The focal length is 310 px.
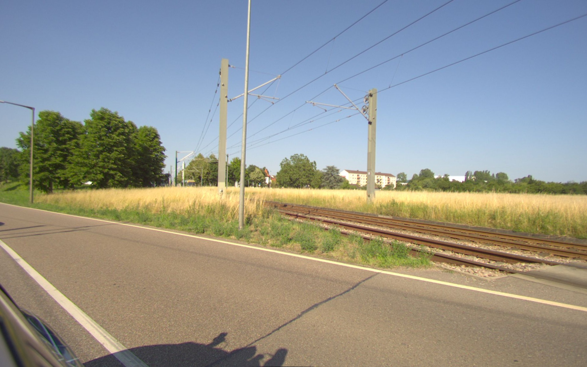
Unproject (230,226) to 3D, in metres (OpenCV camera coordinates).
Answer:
(-1.83, 1.34, 9.52)

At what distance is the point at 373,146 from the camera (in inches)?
721

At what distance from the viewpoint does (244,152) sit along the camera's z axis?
920 centimetres

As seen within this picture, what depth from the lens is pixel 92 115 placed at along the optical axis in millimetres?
37607

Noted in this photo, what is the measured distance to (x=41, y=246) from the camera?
747 centimetres

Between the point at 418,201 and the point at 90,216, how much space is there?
16279mm

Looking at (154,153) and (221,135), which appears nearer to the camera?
(221,135)

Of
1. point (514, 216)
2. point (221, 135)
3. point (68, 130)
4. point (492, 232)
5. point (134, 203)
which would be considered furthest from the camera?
point (68, 130)

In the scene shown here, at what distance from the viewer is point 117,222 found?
12752 millimetres

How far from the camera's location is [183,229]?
9915mm

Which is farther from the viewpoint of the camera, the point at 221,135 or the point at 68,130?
the point at 68,130

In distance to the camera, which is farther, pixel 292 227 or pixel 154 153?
pixel 154 153

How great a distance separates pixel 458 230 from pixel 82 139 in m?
43.3

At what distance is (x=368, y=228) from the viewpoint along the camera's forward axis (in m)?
10.4

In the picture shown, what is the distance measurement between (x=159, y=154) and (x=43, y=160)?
13.6 metres

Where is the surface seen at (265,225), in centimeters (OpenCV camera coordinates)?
(-67, 121, 881)

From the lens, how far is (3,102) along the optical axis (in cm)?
2605

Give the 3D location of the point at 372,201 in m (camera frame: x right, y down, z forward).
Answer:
(4.76, 1.04, 17.38)

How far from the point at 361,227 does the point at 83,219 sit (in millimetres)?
12420

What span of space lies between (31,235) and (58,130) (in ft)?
123

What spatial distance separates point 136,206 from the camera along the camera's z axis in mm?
15993

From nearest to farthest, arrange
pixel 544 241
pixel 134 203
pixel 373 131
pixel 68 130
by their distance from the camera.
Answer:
pixel 544 241
pixel 134 203
pixel 373 131
pixel 68 130

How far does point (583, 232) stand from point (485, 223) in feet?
9.44
